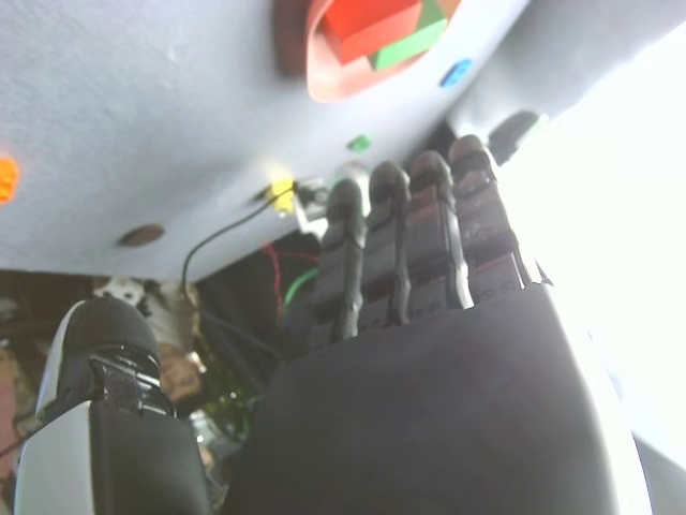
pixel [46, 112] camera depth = 19 cm
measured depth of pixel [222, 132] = 30 cm
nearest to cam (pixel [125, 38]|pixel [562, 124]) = pixel [125, 38]
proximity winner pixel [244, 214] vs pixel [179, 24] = pixel [179, 24]
